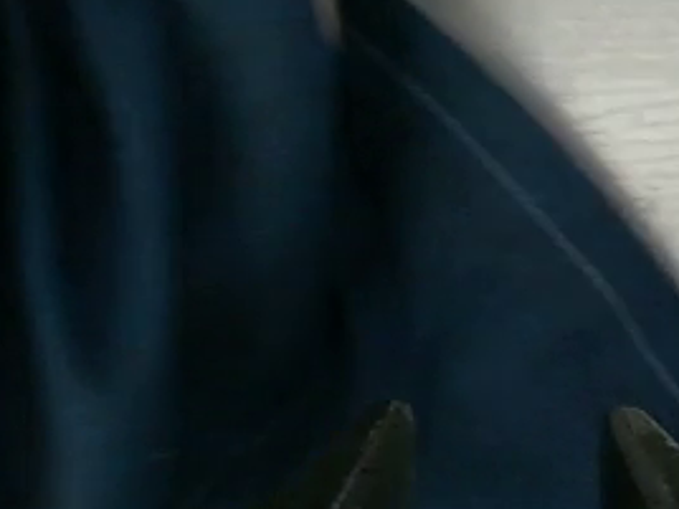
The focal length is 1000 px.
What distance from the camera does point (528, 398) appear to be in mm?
238

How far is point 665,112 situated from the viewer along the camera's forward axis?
0.258 m

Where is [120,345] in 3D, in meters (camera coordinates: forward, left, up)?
(0.222, 0.046, -0.020)

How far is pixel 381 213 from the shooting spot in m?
0.244

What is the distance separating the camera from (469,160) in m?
0.240

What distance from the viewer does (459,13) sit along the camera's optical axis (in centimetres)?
28.9

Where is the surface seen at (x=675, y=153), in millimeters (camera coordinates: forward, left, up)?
(257, -90, 27)

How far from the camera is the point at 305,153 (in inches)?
8.87

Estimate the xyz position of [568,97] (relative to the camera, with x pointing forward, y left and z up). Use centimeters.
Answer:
(27.2, -6.5, 4.4)

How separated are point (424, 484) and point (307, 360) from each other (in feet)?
0.137

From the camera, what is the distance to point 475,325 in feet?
0.787

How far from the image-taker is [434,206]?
0.242 m

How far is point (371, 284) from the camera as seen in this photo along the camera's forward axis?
24.1cm
